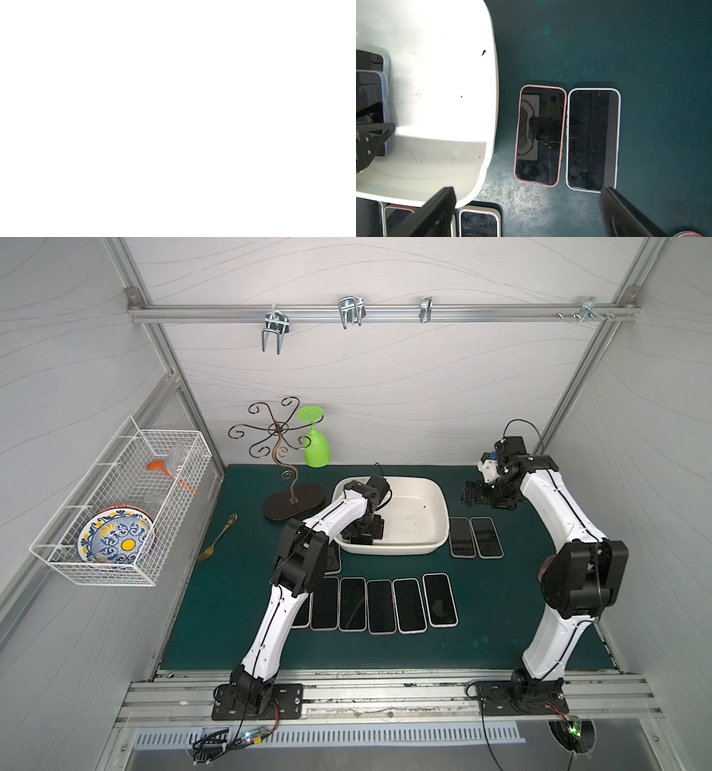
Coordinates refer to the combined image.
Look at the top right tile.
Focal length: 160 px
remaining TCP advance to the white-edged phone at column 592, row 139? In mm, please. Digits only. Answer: 140
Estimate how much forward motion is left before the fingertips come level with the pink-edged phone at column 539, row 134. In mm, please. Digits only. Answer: 151
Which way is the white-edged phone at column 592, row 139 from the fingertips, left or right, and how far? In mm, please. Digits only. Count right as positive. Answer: +108
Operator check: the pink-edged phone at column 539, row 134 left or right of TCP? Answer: right
